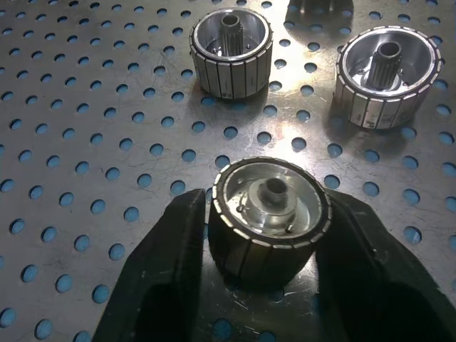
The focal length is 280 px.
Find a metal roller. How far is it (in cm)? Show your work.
Pixel: (231, 38)
Endpoints: (191, 53), (271, 53)
Apparent size = 271 - 191 = 80 px
Physical size ~ 3.5 cm
Depth = focal length * physical size / apparent size = 280 * 3.5 / 80 = 12.2 cm
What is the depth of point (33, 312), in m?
0.099
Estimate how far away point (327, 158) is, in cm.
12.0
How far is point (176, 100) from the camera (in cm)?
14.0
